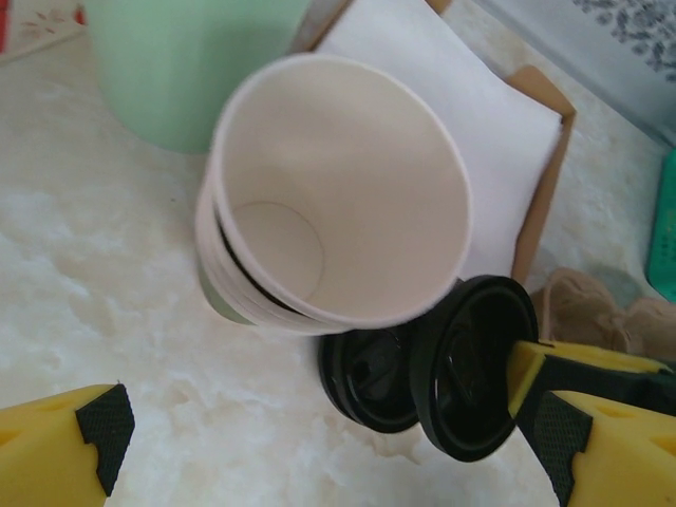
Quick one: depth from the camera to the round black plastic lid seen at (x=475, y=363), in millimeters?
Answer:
around 220 millimeters
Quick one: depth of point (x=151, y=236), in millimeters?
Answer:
around 249 millimeters
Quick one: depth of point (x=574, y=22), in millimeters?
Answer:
around 457 millimeters
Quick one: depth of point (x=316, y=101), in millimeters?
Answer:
around 149 millimeters
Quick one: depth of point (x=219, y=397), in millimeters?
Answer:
around 244 millimeters
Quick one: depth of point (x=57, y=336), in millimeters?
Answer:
around 219 millimeters
